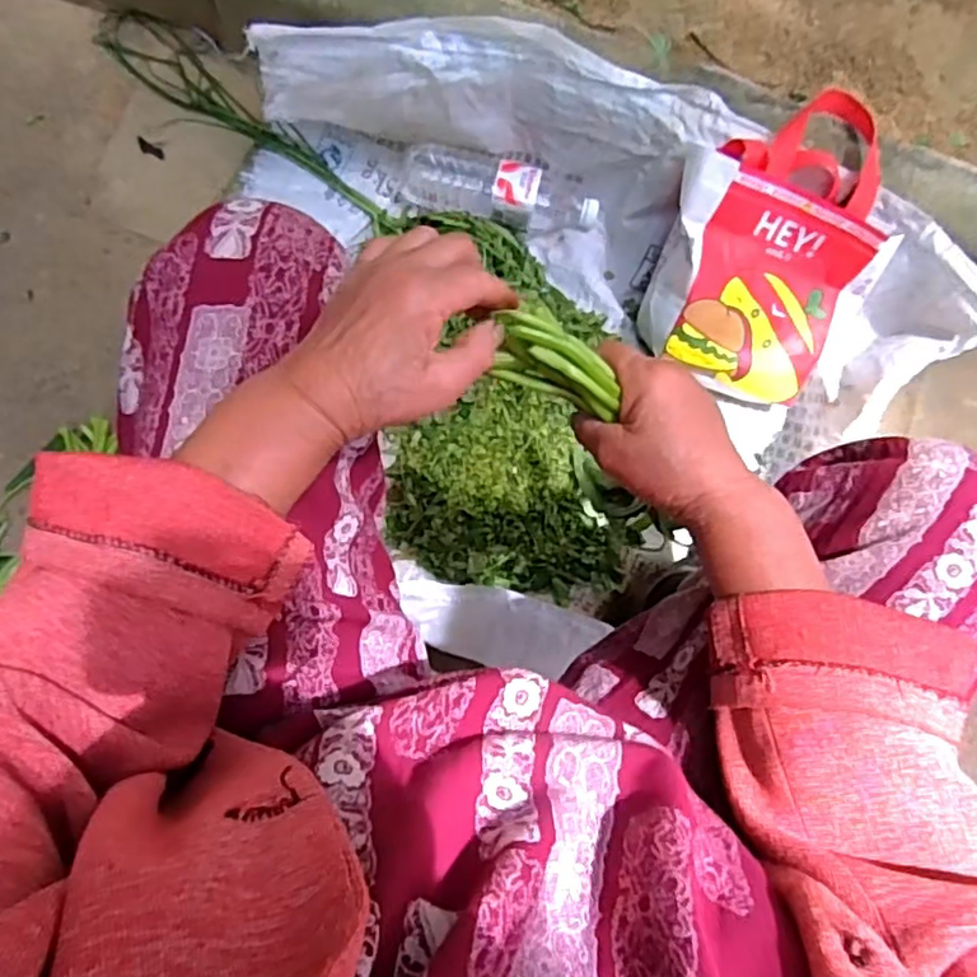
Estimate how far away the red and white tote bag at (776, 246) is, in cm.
78.9
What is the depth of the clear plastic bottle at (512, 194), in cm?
84.0
